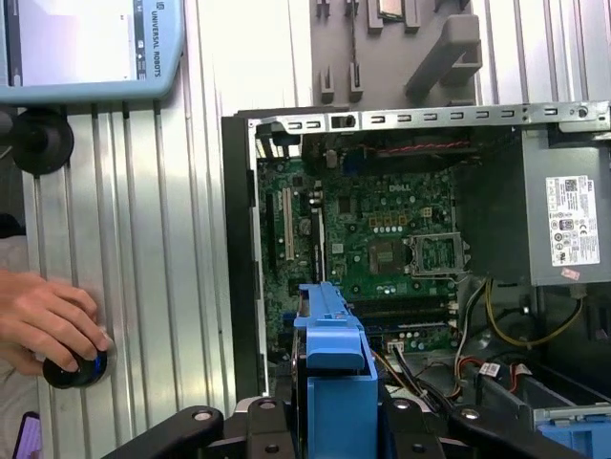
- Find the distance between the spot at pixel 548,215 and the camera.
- Roughly 326 mm.
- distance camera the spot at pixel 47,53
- The spot at pixel 47,53 sits about 453 mm away.
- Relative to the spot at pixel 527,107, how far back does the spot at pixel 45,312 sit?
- 100 mm.
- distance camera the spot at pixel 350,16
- 477 mm.
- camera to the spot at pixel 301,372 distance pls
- Its depth is about 126 mm.
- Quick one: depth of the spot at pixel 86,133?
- Estimated at 482 mm.
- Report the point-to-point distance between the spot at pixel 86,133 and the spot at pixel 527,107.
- I get 496 mm.
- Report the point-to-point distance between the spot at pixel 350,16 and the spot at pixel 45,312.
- My estimate is 504 mm.
